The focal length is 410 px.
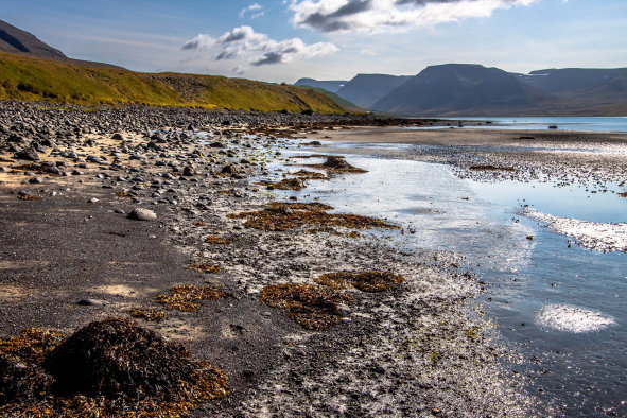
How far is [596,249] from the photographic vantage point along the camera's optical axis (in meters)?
11.4

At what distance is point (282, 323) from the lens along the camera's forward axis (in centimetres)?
700

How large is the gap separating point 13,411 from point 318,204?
12.5 m

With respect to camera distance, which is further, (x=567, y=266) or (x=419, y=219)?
(x=419, y=219)

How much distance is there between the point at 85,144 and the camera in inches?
1063

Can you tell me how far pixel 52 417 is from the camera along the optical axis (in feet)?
14.2

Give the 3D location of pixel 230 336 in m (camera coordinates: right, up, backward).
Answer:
(-1.28, -1.98, -6.42)

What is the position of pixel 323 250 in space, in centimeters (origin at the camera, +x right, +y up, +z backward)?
(25, -110, -1088)

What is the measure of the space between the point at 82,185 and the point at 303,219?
9087 mm

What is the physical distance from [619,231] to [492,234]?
14.1ft

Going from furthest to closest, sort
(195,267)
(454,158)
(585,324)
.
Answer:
(454,158), (195,267), (585,324)

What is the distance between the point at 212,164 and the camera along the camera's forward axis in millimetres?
24666

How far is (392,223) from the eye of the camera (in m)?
13.8

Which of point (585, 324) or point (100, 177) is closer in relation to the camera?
point (585, 324)

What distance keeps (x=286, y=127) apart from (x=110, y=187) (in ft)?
195

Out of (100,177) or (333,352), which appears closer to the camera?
(333,352)

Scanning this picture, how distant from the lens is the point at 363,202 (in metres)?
17.1

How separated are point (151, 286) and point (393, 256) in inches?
229

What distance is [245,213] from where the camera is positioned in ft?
46.2

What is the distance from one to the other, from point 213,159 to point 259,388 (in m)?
23.0

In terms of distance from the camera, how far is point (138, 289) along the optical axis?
7.79 m

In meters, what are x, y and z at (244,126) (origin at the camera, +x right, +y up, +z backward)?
(-11.29, 13.45, -67.51)

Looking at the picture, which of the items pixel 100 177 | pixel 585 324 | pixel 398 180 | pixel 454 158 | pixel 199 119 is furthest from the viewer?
pixel 199 119
